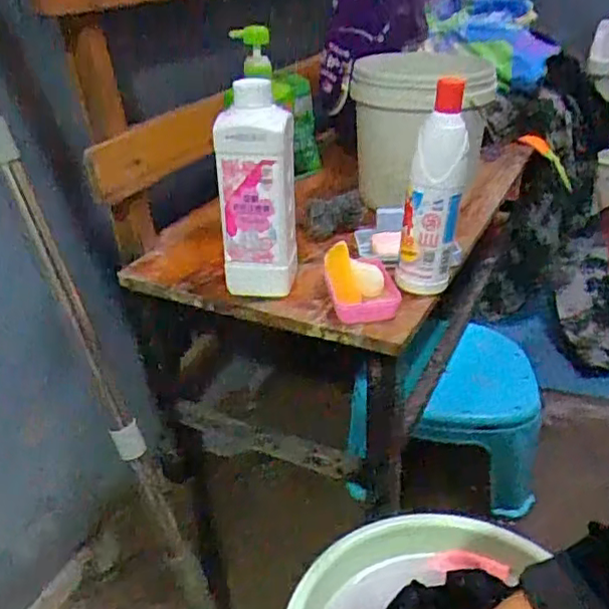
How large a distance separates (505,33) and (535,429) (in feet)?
2.449

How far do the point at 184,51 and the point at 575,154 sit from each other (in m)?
0.863

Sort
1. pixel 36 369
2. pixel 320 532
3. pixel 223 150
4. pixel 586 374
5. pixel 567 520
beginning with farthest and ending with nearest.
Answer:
pixel 586 374 → pixel 567 520 → pixel 320 532 → pixel 36 369 → pixel 223 150

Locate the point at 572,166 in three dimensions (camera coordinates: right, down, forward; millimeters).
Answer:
(559, -288, 1334)

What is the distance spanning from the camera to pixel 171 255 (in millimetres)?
859

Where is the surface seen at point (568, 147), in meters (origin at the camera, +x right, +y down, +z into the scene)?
(0.543, -0.324, 1.316)

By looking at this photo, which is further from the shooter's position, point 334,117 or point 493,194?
point 334,117

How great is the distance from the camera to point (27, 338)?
0.768 m

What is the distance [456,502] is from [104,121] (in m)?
0.784

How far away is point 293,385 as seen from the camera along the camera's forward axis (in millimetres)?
1201

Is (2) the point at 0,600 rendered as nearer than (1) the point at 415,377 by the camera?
Yes

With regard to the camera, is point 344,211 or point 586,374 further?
point 586,374

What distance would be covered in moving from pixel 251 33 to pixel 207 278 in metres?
0.330

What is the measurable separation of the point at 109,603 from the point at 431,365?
1.932 ft

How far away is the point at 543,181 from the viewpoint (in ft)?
4.241

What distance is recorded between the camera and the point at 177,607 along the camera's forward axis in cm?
89.0

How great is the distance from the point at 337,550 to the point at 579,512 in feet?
2.208

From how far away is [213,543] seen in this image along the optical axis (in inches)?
35.61

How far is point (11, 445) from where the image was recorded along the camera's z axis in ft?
2.739

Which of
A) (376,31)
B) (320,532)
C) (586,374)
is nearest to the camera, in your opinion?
(320,532)

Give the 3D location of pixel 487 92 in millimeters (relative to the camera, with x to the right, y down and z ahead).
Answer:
(245, -283, 855)

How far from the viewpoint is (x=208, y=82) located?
1013 mm

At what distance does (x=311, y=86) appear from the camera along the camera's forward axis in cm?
111.1
